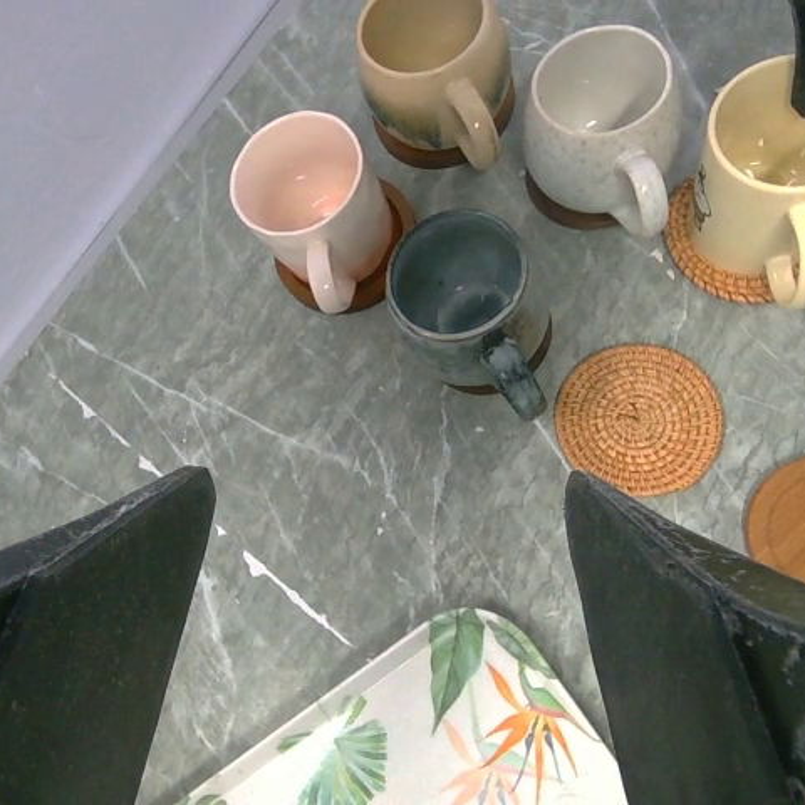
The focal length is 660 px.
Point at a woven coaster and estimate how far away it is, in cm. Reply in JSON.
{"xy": [639, 415], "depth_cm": 40.5}
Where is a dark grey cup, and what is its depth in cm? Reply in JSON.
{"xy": [465, 302], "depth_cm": 44.5}
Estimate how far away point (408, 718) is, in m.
0.40
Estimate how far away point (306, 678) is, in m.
0.42
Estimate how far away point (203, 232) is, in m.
0.53
